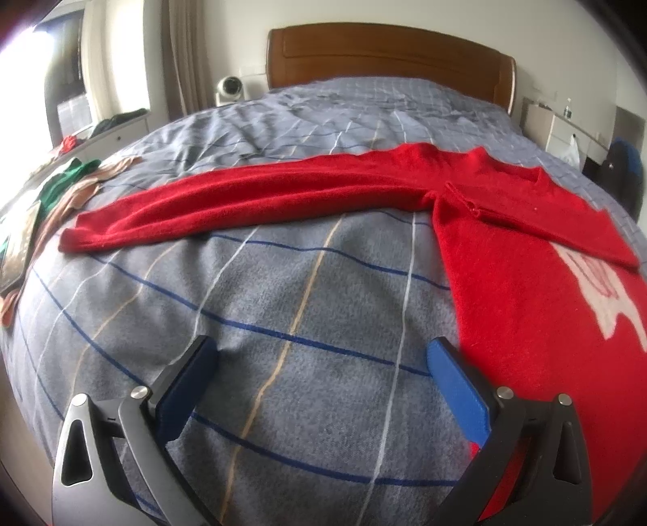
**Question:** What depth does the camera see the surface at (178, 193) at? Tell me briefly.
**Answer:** Somewhere near 7.3 inches.

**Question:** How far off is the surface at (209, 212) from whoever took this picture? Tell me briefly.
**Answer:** Close to 6.1 inches.

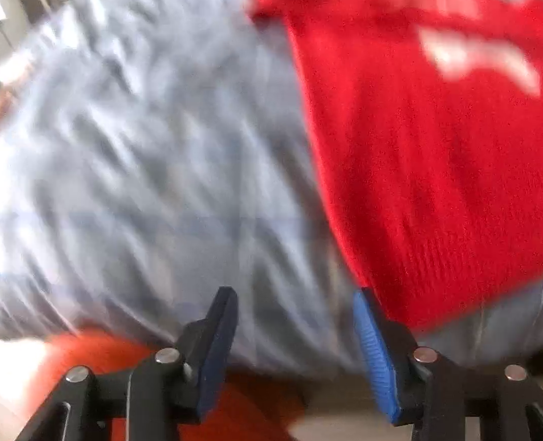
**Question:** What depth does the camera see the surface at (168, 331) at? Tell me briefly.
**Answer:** Somewhere near 6.0 inches.

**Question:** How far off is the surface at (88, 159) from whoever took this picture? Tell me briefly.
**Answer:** Close to 8.1 inches.

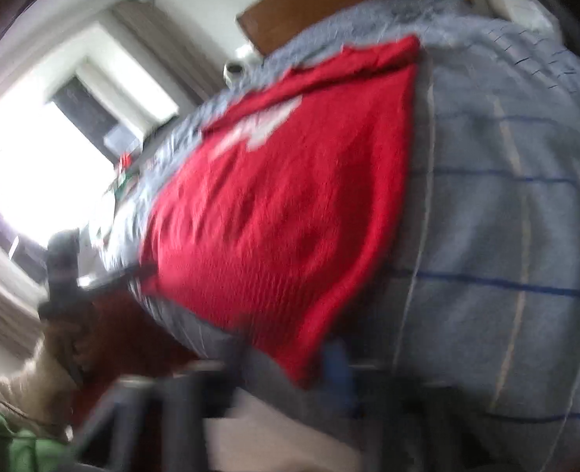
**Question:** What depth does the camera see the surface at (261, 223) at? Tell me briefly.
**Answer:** Somewhere near 6.2 inches.

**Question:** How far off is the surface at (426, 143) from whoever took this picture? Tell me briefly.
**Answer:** Close to 4.8 inches.

